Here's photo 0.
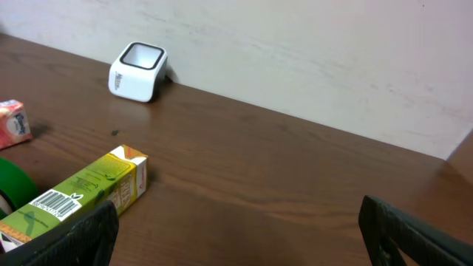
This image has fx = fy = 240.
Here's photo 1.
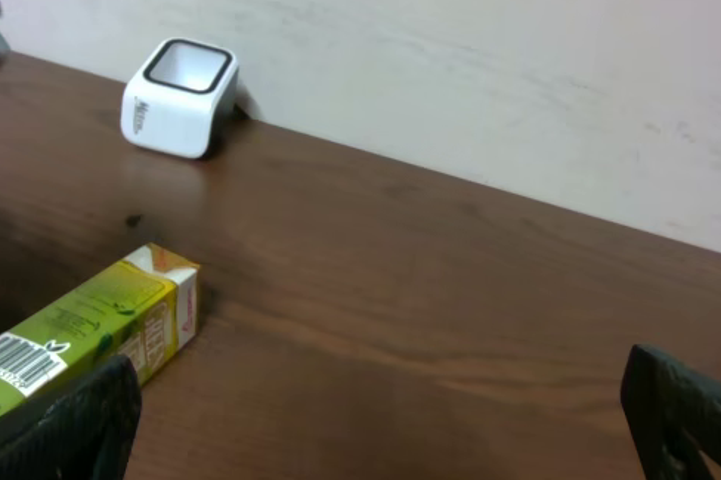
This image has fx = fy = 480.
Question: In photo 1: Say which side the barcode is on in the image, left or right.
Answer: Left.

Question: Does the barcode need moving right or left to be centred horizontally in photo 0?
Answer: Right.

